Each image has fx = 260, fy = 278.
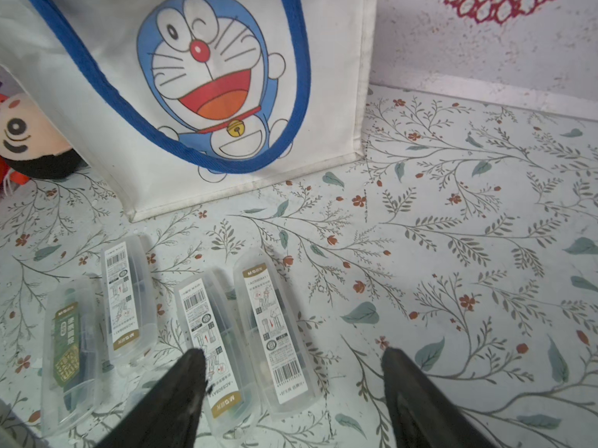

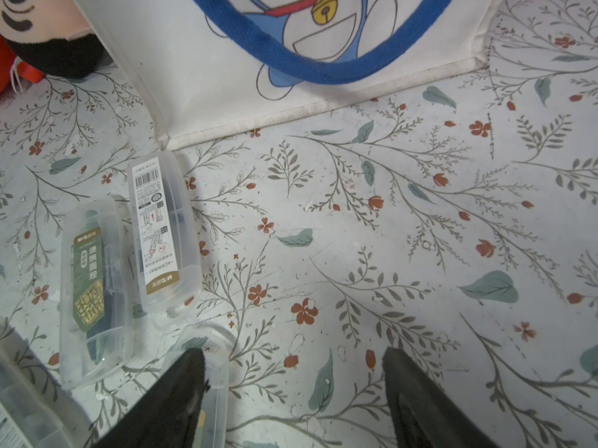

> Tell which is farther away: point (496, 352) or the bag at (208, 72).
the bag at (208, 72)
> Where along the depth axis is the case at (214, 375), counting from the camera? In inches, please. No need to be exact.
7 inches
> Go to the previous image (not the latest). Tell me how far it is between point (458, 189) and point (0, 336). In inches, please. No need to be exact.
21 inches
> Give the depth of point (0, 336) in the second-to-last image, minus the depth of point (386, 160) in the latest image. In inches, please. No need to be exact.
2 inches
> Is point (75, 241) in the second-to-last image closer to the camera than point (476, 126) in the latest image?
no
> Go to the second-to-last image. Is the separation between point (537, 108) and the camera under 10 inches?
no
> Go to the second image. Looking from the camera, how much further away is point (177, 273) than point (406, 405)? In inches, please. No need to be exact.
4 inches
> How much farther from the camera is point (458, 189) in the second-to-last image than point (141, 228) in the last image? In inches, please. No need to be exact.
4 inches
